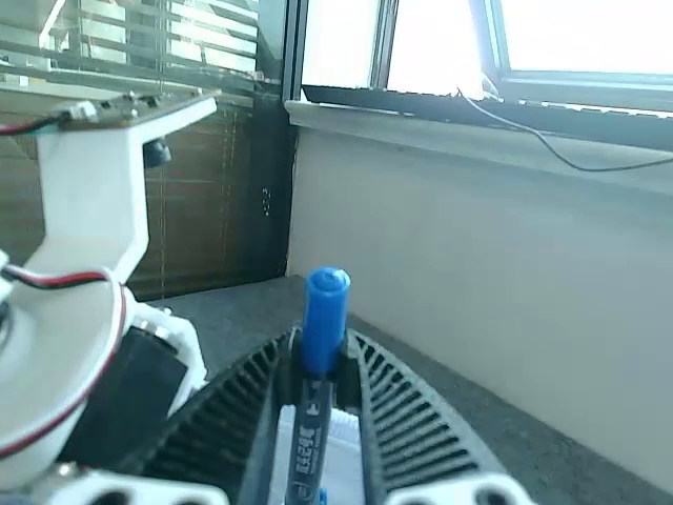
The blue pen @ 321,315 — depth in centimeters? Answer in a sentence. In this image, the depth of the blue pen @ 321,315 is roughly 11.6 centimetres.
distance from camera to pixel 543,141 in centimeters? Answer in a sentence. The camera is separated from pixel 543,141 by 41.0 centimetres.
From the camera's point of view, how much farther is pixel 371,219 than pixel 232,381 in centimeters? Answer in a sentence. The additional distance from the camera to pixel 371,219, beyond pixel 232,381, is 51.5 centimetres.
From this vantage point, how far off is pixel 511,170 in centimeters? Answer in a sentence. In camera coordinates, pixel 511,170 has a depth of 46.1 centimetres.
